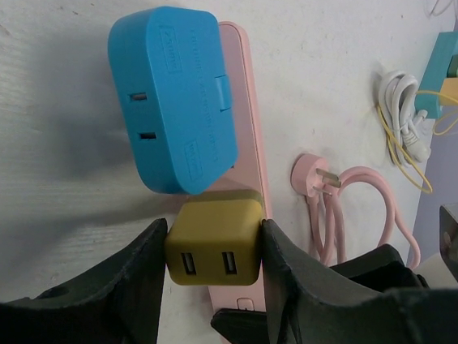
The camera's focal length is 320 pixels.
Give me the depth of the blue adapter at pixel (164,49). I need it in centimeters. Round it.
Estimated at 10 cm.
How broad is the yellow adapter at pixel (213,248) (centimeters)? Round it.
About 4 cm.
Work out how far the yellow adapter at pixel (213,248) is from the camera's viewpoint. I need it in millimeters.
Close to 124 mm.
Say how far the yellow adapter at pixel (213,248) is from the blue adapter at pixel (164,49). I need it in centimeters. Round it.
Estimated: 7 cm.
